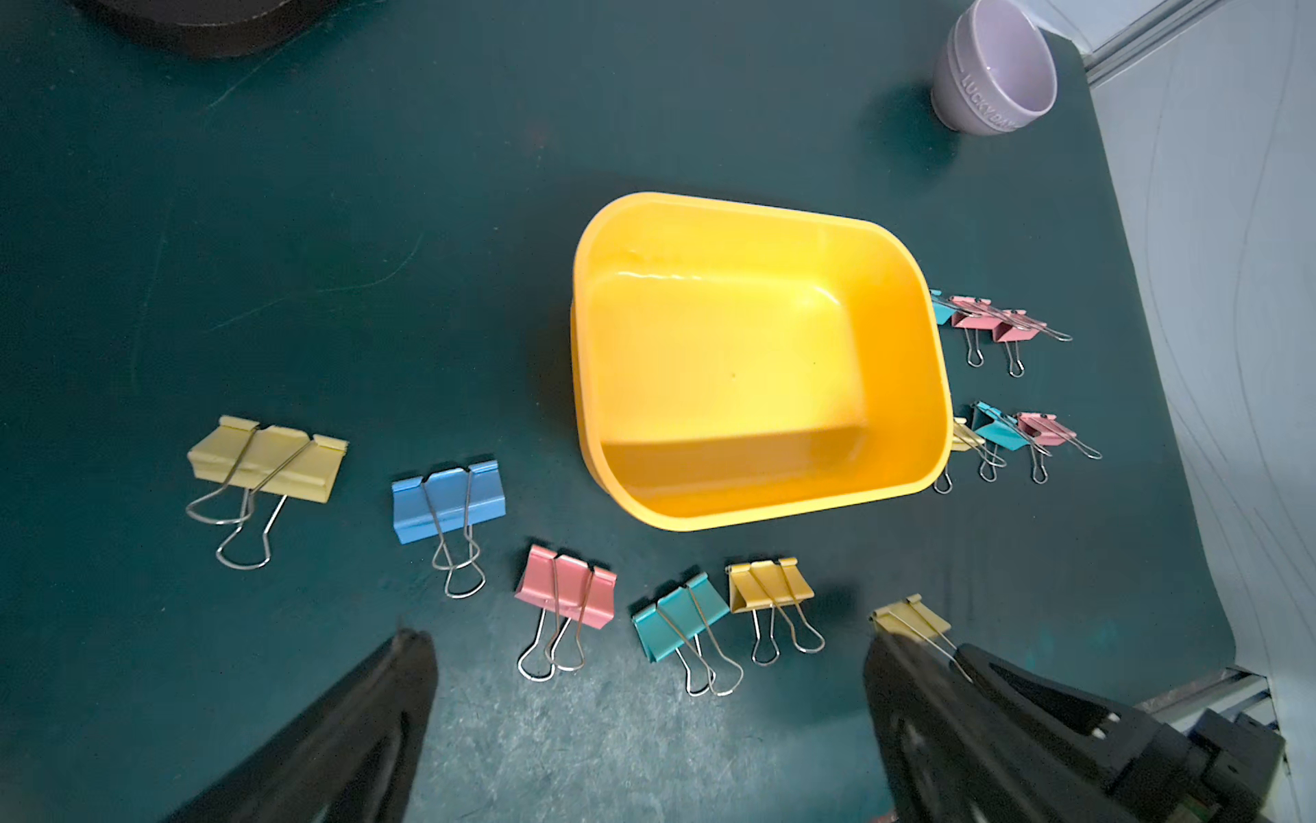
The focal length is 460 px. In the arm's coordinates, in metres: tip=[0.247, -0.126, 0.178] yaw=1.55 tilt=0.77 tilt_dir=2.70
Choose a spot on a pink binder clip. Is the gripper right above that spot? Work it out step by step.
Pink binder clip: pixel (564, 587)
Spot straight below the gripper: (538, 566)
Error right in the picture ~ 0.013 m
Error up in the picture ~ -0.010 m
Picture right, in the arm's axes = (cos(yaw), sin(yaw)) = (cos(1.55), sin(1.55)) = (0.021, 1.000)
Picture up, in the arm's axes = (-sin(yaw), cos(yaw)) = (-1.000, 0.021)
Move = error right * picture right + error up * picture up = 0.013 * (0.021, 1.000) + (-0.010) * (-1.000, 0.021) = (0.010, 0.013) m
New position = tip + move = (0.247, -0.126) + (0.010, 0.013) = (0.257, -0.113) m
Distance to move = sqrt(0.010**2 + 0.013**2) = 0.016 m
Lined up (within 0.02 m)? 0.016 < 0.02, so yes
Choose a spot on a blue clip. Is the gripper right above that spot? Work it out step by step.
Blue clip: pixel (418, 512)
Spot straight below the gripper: (538, 566)
Error right in the picture ~ -0.060 m
Error up in the picture ~ 0.027 m
Picture right, in the arm's axes = (cos(yaw), sin(yaw)) = (cos(1.55), sin(1.55)) = (0.021, 1.000)
Picture up, in the arm's axes = (-sin(yaw), cos(yaw)) = (-1.000, 0.021)
Move = error right * picture right + error up * picture up = -0.060 * (0.021, 1.000) + 0.027 * (-1.000, 0.021) = (-0.028, -0.059) m
New position = tip + move = (0.247, -0.126) + (-0.028, -0.059) = (0.219, -0.185) m
Distance to move = sqrt((-0.028)**2 + (-0.059)**2) = 0.065 m
Lined up (within 0.02 m)? 0.065 >= 0.02, so no
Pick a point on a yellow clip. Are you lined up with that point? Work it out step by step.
Yellow clip: pixel (308, 475)
Spot straight below the gripper: (538, 566)
Error right in the picture ~ -0.106 m
Error up in the picture ~ 0.042 m
Picture right, in the arm's axes = (cos(yaw), sin(yaw)) = (cos(1.55), sin(1.55)) = (0.021, 1.000)
Picture up, in the arm's axes = (-sin(yaw), cos(yaw)) = (-1.000, 0.021)
Move = error right * picture right + error up * picture up = -0.106 * (0.021, 1.000) + 0.042 * (-1.000, 0.021) = (-0.044, -0.105) m
New position = tip + move = (0.247, -0.126) + (-0.044, -0.105) = (0.203, -0.231) m
Distance to move = sqrt((-0.044)**2 + (-0.105)**2) = 0.114 m
Lined up (within 0.02 m)? 0.114 >= 0.02, so no
